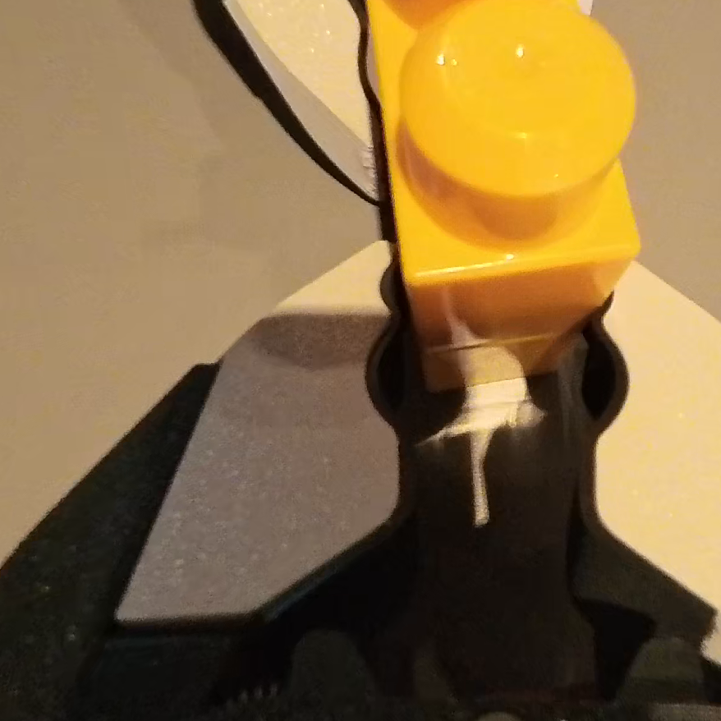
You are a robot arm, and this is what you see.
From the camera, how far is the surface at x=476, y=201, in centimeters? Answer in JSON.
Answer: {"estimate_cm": 7.2}
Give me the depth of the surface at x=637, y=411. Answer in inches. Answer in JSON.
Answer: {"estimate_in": 3.1}
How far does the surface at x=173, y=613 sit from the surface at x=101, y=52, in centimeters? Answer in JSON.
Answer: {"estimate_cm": 16.9}
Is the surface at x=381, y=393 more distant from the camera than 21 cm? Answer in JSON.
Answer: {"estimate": false}
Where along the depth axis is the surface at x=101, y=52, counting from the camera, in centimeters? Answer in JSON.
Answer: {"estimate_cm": 18.9}
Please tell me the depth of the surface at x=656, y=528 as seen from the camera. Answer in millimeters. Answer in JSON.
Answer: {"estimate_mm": 67}
